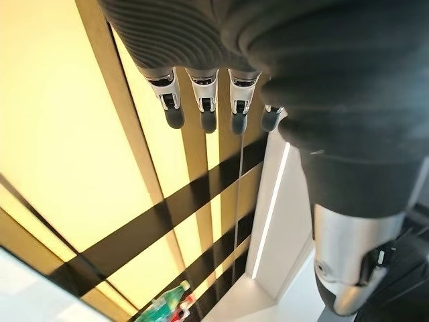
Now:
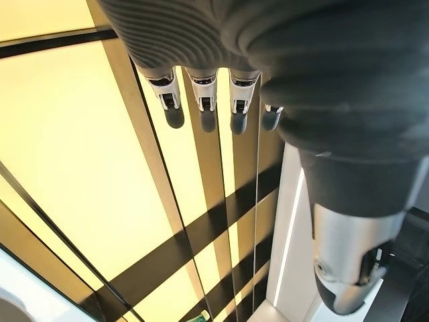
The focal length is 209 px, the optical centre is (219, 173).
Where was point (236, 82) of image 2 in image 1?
on the gripper
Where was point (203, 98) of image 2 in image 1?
on the gripper
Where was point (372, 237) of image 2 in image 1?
on the gripper
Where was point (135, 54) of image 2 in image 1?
on the gripper
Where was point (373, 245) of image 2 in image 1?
on the gripper
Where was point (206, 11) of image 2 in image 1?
on the gripper
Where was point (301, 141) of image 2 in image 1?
on the gripper
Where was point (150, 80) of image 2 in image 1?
on the gripper
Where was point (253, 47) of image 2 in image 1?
on the gripper
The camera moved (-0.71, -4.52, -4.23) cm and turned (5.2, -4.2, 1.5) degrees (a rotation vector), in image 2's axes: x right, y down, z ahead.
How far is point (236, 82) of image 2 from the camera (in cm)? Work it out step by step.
Same point in image 1: it moves with the camera, so can't triangulate
Estimated depth ≈ 14.1 cm
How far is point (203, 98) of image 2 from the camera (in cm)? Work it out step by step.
Same point in image 1: it moves with the camera, so can't triangulate
Estimated depth ≈ 15.9 cm
